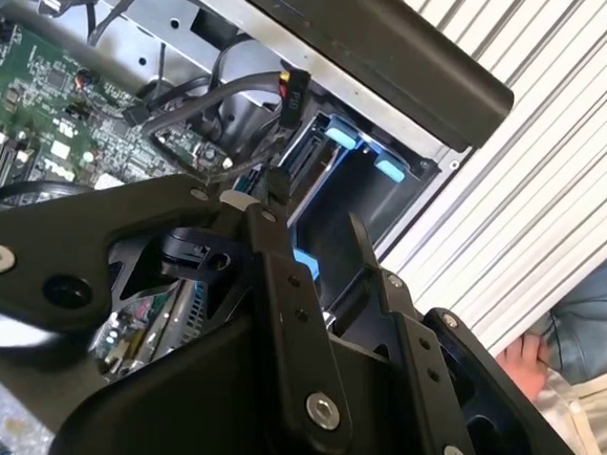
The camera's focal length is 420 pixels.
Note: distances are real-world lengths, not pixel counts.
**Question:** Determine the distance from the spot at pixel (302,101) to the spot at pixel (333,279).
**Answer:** 2.9 inches.

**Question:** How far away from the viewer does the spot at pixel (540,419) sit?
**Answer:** 3.6 inches.

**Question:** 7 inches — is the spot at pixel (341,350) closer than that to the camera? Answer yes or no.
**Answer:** Yes.

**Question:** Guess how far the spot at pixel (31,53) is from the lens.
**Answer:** 12.3 inches.

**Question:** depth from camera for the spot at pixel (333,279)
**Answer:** 5.4 inches.

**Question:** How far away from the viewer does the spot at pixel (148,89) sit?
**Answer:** 13.2 inches.

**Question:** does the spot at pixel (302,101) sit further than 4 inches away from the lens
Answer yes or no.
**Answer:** Yes.

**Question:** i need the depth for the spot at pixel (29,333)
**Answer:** 2.3 inches.

